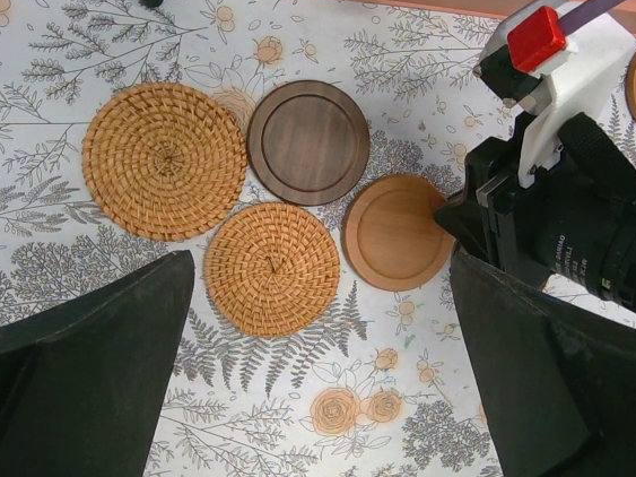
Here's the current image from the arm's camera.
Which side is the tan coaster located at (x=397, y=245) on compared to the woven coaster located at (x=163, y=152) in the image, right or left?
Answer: right
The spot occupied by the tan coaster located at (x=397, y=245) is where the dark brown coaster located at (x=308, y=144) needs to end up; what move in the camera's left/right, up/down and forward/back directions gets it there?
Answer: right by 6.7cm, down by 7.5cm and forward by 2.2cm
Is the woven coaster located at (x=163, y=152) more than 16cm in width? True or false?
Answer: false
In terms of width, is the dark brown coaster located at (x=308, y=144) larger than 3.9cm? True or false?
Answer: true
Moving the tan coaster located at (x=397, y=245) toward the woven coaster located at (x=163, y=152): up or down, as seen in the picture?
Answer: up
